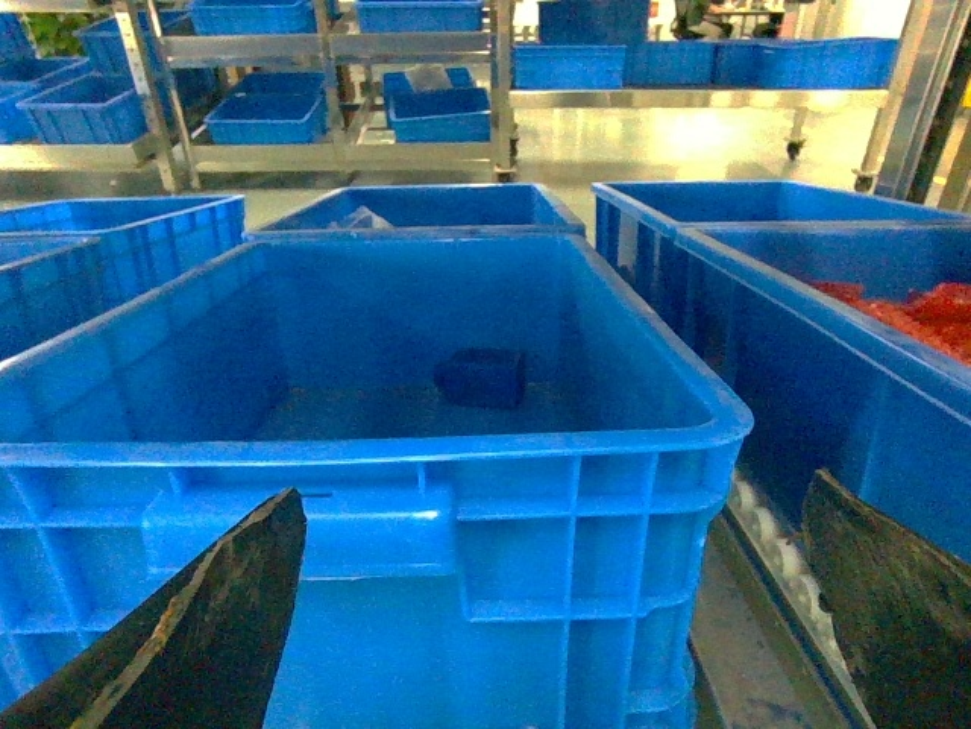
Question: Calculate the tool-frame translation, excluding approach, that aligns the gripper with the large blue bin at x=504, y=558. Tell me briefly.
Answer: Shift 0.7 centimeters left and 10.3 centimeters down.

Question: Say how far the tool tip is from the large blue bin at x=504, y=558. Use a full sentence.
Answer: The gap from the gripper tips to the large blue bin at x=504, y=558 is around 13.4 centimeters.

